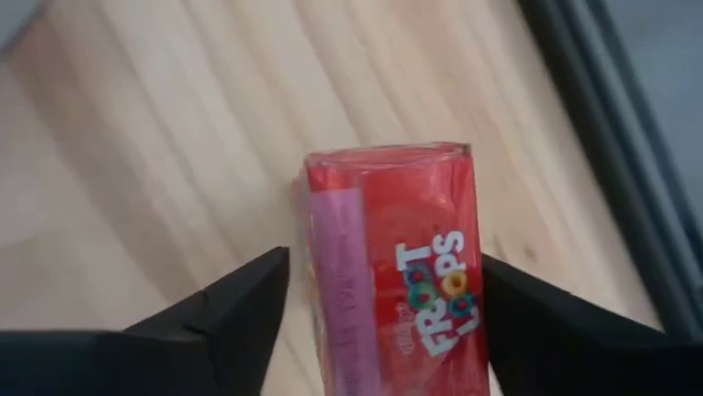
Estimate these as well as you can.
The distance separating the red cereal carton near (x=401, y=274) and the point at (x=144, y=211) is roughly 16 cm.
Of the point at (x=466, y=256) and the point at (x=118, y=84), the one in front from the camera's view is the point at (x=466, y=256).
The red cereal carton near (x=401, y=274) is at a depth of 9 cm.
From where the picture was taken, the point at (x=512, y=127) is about 22 cm away.
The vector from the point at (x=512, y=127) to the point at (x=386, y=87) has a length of 9 cm.
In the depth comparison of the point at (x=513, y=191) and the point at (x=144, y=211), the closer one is the point at (x=144, y=211).
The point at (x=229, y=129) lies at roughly 19 cm from the camera.
